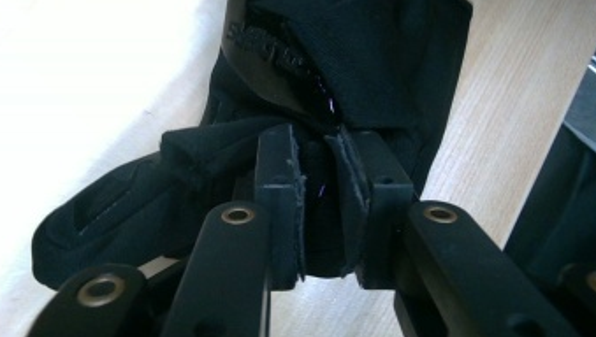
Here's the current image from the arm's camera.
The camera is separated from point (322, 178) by eleven centimetres.
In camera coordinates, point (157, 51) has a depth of sixteen centimetres.
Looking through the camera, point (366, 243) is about nine centimetres away.
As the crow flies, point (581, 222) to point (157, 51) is twenty-three centimetres.
